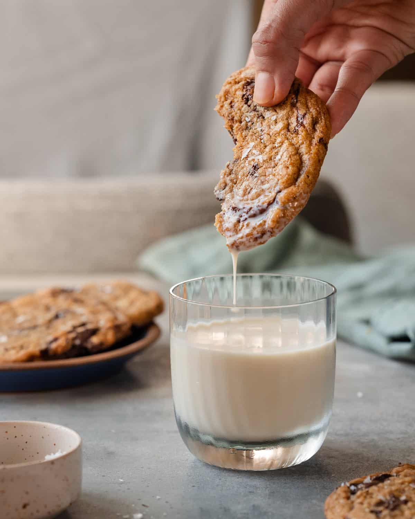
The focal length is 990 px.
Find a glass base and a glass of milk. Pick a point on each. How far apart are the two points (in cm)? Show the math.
Glass base: pixel (252, 451), depth ≈ 47.9 cm
Glass of milk: pixel (252, 367), depth ≈ 47.2 cm
Gap in the image plane ≈ 4.1 cm
Depth gap = 47.9 − 47.2 = 0.7 cm
Straight-line distance = √(gap in the image plane² + depth gap²) = √(4.1² + 0.7²) = 4.2 cm
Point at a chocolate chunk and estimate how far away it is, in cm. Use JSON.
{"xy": [368, 482], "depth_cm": 44.4}
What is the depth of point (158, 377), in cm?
63.8
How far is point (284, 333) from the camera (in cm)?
48.0
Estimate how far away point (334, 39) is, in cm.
61.5
